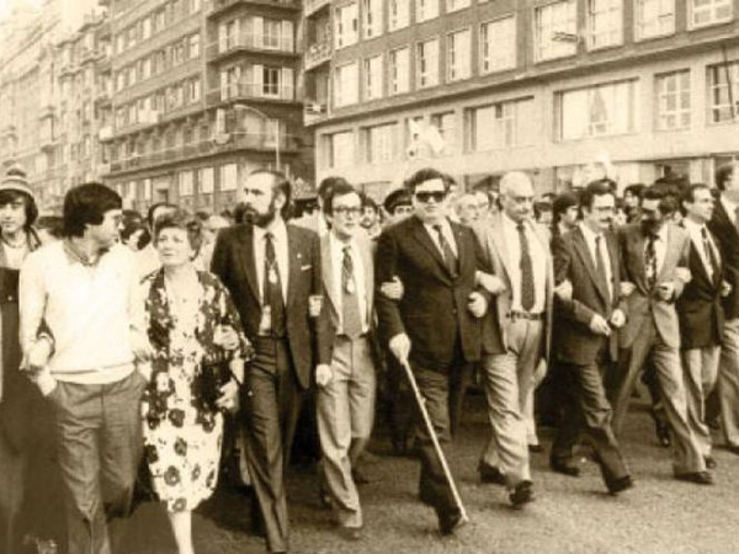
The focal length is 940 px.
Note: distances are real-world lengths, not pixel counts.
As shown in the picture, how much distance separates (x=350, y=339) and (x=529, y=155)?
96.5 ft

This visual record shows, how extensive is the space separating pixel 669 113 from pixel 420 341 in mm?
25168

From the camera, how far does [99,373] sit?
4.93m

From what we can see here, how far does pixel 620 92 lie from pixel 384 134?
14932 mm

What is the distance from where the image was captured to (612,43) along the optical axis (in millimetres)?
31395

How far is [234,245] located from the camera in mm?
5886

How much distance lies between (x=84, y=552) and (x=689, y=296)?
5.19 metres

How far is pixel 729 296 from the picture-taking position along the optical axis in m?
8.16

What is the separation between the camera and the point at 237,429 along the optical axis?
6.16m

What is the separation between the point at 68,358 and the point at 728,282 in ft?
18.9

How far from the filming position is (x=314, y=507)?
272 inches

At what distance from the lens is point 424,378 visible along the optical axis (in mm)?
6409

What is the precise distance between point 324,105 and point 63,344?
4896cm

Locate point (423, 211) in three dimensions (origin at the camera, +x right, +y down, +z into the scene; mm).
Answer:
(371, -456, 6526)

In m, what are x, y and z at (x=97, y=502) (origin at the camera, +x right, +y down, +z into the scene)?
(-1.43, 1.19, 5.03)

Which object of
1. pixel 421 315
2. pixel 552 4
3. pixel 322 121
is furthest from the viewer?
pixel 322 121

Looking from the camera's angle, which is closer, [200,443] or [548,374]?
[200,443]

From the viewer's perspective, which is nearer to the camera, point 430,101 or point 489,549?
point 489,549

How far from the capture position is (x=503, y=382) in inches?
260

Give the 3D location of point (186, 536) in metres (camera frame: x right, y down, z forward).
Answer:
(-1.02, 1.45, 5.33)

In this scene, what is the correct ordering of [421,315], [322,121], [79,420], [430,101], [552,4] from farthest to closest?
[322,121] > [430,101] > [552,4] > [421,315] > [79,420]

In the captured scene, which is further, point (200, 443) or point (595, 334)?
point (595, 334)

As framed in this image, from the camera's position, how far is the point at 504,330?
6770 mm
